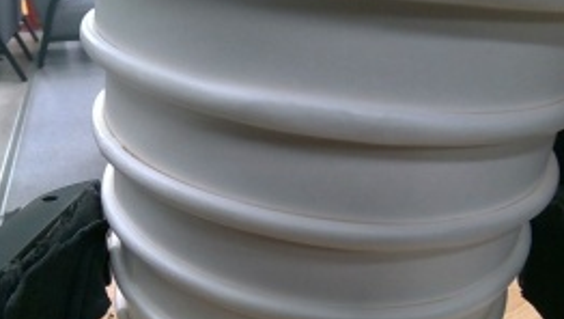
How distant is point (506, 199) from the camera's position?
6.1cm

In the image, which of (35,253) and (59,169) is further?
(59,169)

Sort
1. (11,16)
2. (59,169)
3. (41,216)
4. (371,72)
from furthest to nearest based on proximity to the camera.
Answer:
1. (11,16)
2. (59,169)
3. (41,216)
4. (371,72)

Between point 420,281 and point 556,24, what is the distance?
3.4 centimetres

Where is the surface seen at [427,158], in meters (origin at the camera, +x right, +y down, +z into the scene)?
(0.016, 0.000, 0.053)

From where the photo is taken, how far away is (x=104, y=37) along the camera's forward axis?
6.3cm

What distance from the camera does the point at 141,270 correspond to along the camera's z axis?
0.070m

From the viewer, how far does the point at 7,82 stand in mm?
2889

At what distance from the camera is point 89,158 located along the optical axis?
2.005 m

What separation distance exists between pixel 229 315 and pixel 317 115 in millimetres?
31

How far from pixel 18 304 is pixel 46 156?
2178 mm

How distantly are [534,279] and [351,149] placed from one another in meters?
0.062

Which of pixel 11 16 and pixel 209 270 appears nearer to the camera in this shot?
pixel 209 270

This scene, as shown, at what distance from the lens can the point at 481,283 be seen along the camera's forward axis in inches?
2.58

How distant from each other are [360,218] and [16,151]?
2.308m

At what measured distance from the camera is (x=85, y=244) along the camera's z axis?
0.265 feet

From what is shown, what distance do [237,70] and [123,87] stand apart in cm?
1.9

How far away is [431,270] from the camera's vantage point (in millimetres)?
60

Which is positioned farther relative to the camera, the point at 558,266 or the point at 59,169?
the point at 59,169

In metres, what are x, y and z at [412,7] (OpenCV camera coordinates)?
(0.013, -0.015, 0.048)

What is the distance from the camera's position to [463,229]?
0.188 feet

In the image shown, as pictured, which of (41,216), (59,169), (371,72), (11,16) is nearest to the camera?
(371,72)

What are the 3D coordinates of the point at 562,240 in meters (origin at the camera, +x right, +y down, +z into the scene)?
(0.050, 0.015, 0.084)
